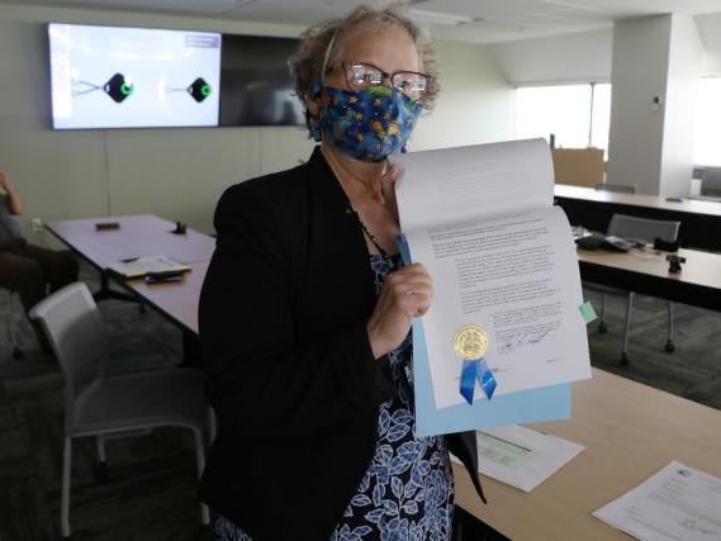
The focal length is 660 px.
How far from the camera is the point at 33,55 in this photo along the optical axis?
269 inches

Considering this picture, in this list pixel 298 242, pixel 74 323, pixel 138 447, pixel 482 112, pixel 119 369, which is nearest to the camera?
pixel 298 242

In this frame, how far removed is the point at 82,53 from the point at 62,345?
5.50 meters

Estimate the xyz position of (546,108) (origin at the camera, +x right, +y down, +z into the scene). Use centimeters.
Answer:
(300, -262, 1063)

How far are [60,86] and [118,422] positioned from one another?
5596 mm

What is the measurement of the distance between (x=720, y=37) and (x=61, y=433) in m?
8.09

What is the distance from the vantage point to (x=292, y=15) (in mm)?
7629

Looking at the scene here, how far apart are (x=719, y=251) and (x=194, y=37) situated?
18.9 feet

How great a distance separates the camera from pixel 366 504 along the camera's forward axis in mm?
1028

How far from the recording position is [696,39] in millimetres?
7879

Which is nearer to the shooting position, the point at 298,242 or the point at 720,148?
the point at 298,242

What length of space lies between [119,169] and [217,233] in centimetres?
712

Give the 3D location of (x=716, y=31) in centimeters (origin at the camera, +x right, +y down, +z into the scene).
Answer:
(415, -279, 770)

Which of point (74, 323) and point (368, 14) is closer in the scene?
point (368, 14)

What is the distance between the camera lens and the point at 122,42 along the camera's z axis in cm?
694

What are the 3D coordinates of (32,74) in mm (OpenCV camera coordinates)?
(-3433, -2055, 6835)

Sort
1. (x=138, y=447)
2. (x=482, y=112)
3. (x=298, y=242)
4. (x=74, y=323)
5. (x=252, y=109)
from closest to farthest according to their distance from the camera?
(x=298, y=242)
(x=74, y=323)
(x=138, y=447)
(x=252, y=109)
(x=482, y=112)

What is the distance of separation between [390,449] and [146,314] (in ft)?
14.6

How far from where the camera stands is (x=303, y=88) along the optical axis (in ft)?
3.69

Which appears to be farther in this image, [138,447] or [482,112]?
[482,112]

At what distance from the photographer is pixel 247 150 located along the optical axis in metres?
8.37

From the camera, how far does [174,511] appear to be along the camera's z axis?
256cm

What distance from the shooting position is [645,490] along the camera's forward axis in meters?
1.25
